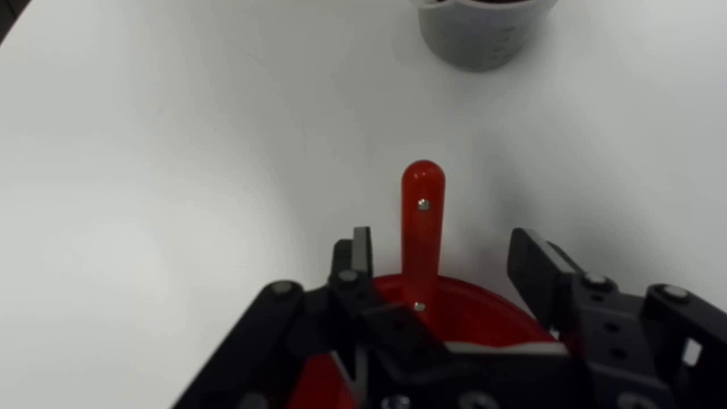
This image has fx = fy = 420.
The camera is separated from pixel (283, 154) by 27.2 cm.
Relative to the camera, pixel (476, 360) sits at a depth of 9.3 cm.
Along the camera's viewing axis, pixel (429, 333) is 9.4 cm out.
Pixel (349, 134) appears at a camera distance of 26.7 cm.
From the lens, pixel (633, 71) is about 24.8 cm away.
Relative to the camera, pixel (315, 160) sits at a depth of 26.8 cm.
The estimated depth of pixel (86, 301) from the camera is 27.9 cm.
